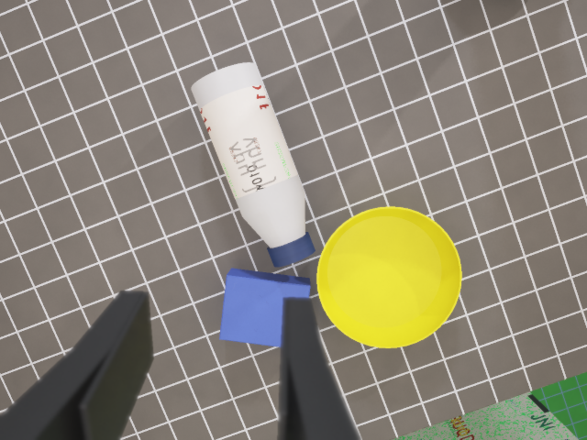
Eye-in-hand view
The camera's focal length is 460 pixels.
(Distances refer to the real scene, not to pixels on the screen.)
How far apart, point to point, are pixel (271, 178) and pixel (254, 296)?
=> 0.08 metres
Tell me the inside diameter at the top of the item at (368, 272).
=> 0.10 metres
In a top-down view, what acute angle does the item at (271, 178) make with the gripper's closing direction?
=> 66°
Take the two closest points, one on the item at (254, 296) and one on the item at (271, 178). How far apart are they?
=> 0.01 metres
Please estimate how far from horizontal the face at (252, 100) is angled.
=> 37°
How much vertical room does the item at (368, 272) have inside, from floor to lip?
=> 0.02 metres
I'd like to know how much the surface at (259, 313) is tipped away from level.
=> 0°
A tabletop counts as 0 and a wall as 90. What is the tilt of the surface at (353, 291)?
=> 0°
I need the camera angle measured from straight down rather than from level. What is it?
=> 6°
